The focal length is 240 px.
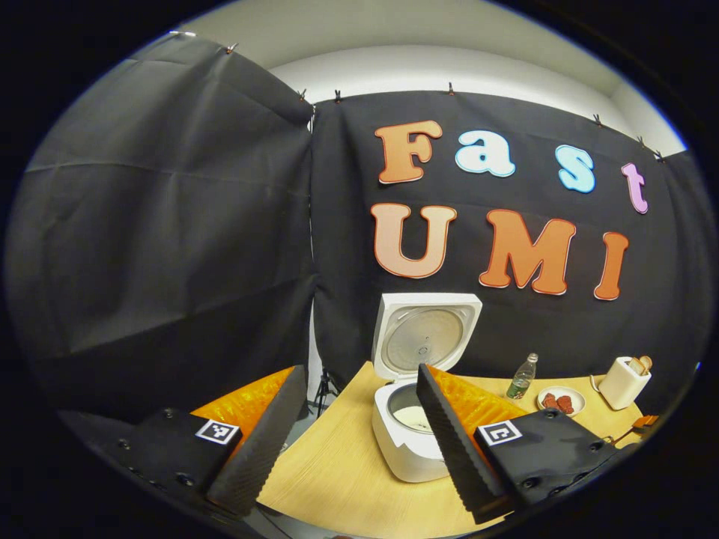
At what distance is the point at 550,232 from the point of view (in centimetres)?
66.0

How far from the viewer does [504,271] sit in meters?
0.753

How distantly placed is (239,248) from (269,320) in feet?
1.068

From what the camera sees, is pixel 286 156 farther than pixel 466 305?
Yes

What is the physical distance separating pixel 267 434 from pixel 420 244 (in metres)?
0.898

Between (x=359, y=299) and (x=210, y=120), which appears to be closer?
(x=210, y=120)

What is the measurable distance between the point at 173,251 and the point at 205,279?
0.134 meters

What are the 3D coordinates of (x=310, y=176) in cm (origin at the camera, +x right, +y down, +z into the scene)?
(-24.0, -51.8, 107.5)

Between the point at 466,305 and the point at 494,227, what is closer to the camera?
the point at 466,305

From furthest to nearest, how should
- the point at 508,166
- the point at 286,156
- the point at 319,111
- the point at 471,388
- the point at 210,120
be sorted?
the point at 319,111 → the point at 286,156 → the point at 508,166 → the point at 210,120 → the point at 471,388

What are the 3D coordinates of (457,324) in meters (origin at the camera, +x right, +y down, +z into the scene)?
(0.227, 0.144, 0.507)

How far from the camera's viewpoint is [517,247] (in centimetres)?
72.4

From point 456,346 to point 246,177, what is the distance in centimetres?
84.1

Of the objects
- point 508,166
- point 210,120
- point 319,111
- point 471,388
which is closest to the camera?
point 471,388

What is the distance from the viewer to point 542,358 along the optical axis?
2.252ft

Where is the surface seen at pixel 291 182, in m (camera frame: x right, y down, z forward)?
(-0.288, -0.420, 0.927)

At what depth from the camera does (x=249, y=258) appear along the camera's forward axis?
2.338 ft

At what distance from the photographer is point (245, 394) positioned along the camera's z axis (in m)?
0.099

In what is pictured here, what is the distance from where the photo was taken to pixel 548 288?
0.678 metres

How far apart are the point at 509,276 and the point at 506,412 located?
32.44 inches

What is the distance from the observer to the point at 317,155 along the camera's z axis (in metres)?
1.047

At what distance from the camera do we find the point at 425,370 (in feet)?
0.434

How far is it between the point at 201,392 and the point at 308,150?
1.224 metres
